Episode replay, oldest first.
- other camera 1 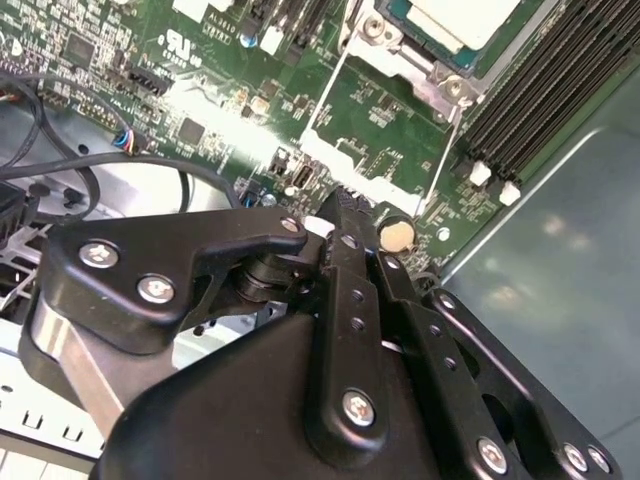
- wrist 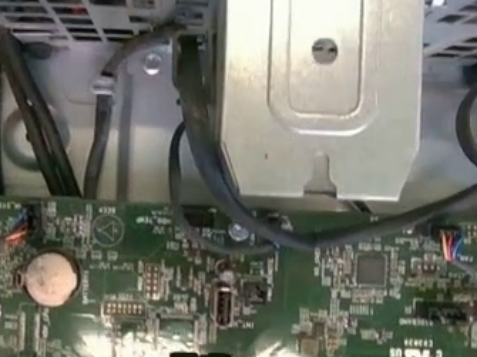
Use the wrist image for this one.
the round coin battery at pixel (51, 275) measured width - 2.0cm.
